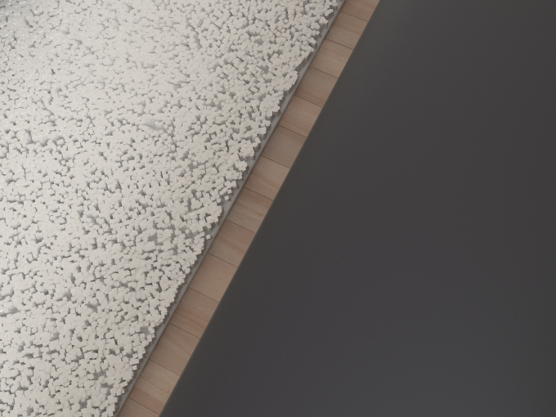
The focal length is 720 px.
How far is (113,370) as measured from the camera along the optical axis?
5.07 feet

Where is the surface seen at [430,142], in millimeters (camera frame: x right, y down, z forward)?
(246, -106, 1145)

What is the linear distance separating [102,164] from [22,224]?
0.72ft

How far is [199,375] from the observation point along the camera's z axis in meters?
1.09

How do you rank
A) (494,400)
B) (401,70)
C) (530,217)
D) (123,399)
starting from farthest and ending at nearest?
(123,399), (401,70), (530,217), (494,400)

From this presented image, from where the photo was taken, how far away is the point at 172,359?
1.57 metres

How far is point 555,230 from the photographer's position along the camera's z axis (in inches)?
42.7

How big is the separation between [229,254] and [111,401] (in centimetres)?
38

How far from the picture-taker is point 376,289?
109 cm

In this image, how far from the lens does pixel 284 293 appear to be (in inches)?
43.5

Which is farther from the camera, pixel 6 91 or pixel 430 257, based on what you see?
pixel 6 91

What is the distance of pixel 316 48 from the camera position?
1.73 metres

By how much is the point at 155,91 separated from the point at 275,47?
0.31m

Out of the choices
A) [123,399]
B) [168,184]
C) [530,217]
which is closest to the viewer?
[530,217]

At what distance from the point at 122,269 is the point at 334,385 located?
0.70m

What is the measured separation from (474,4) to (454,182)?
329mm

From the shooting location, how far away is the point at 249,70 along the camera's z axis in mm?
1709

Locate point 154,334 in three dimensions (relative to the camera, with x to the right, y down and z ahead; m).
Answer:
(-0.26, 0.27, 1.57)

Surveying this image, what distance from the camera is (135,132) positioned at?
5.56ft

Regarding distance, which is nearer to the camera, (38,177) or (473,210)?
(473,210)

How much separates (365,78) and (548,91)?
0.30 metres

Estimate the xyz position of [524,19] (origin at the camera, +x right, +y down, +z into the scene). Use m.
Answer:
(0.42, -0.32, 1.19)

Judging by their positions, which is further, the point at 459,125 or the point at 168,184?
the point at 168,184
